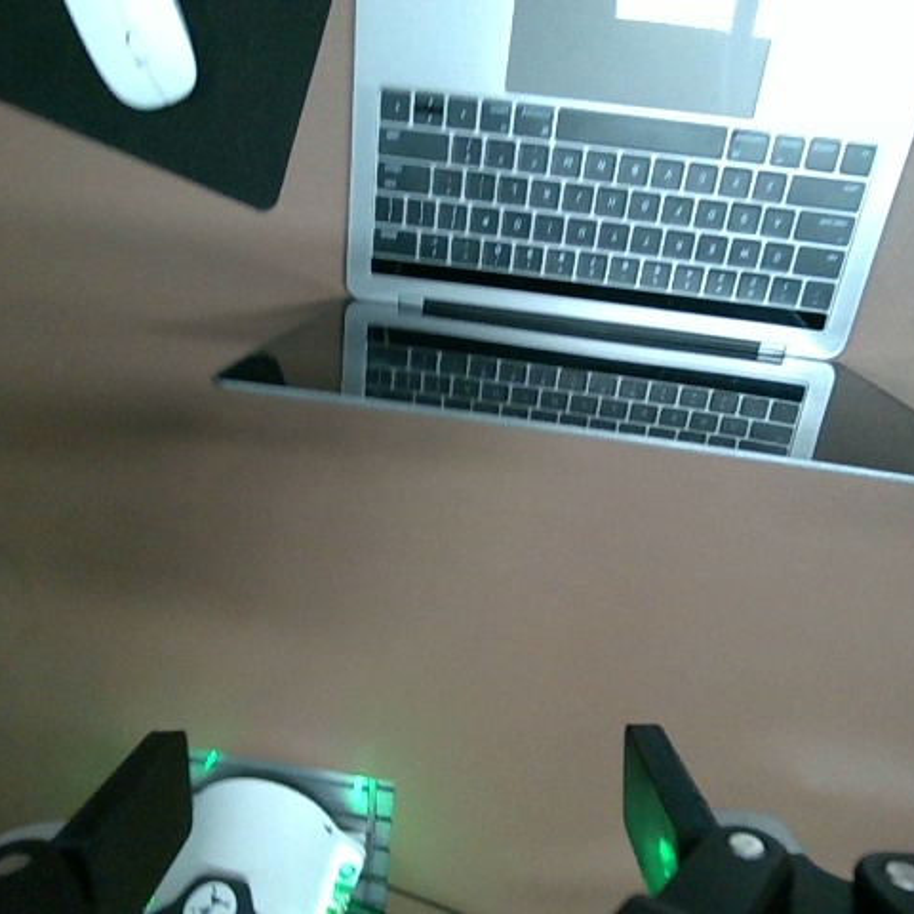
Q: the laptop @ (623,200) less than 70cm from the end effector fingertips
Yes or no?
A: yes
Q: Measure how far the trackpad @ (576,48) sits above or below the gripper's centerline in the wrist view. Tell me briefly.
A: Approximately 26.2cm up.
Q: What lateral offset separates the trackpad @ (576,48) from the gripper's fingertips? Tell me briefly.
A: Probably 7.3cm right.
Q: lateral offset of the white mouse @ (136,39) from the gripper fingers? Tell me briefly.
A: Just about 16.3cm left.
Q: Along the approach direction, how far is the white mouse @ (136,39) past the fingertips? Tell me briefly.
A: Approximately 25.5cm.
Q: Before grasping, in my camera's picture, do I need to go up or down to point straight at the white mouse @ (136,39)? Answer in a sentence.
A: Go up to aim at the white mouse @ (136,39).
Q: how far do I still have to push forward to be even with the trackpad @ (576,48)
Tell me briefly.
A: Close to 24.8cm.
